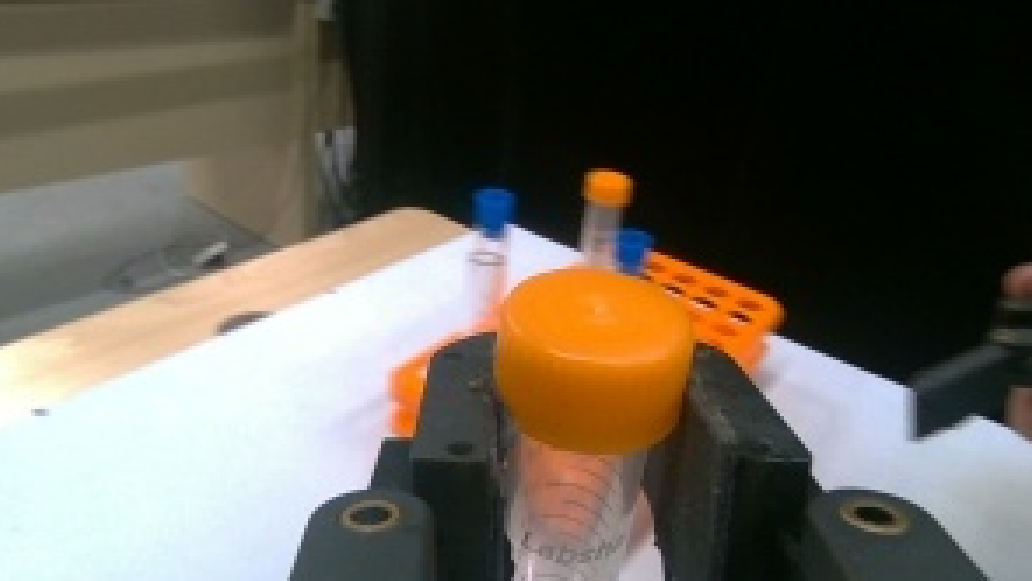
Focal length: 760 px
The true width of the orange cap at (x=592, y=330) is 22 mm.
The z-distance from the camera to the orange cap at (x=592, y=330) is 88 mm.
